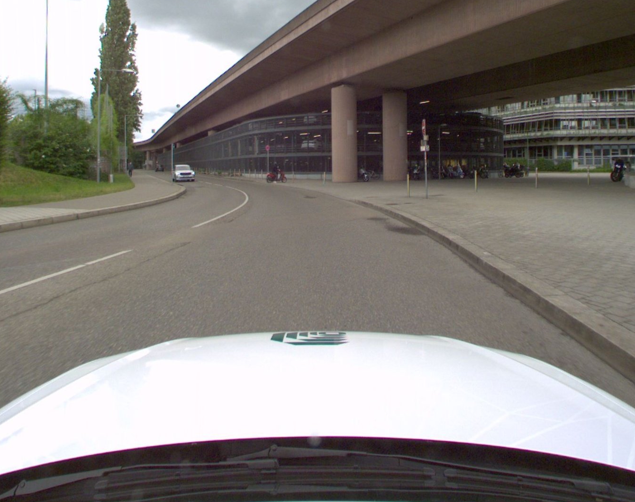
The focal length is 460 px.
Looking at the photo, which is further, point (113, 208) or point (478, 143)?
point (478, 143)

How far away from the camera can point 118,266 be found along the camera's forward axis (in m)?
6.86

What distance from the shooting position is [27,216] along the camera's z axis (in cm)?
1181

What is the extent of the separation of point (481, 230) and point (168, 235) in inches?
248

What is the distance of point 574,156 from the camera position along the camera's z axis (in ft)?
245

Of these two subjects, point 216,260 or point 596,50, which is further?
point 596,50

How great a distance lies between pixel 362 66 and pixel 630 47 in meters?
17.6

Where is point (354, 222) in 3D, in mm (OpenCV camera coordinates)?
(924, -761, 11921)

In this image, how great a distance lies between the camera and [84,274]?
20.7 feet

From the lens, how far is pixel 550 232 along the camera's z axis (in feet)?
28.6

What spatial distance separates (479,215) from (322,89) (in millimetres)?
29009

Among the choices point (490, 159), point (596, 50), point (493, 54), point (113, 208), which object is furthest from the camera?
point (490, 159)

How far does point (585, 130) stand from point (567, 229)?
246ft

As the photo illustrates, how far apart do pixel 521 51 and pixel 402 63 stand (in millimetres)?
6886

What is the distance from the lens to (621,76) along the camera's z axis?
32087 mm

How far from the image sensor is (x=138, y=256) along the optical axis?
24.7 feet

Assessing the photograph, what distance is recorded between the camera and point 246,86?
48.2m

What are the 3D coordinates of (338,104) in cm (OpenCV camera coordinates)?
(162, -1111, 3433)

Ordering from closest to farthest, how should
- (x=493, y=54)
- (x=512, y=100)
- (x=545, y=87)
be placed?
(x=493, y=54), (x=545, y=87), (x=512, y=100)

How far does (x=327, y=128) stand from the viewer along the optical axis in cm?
4310

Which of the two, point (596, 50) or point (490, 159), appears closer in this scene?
point (596, 50)

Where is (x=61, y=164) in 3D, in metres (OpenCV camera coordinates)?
(-17.61, -5.81, 30.54)

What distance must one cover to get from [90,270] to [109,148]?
30861 millimetres
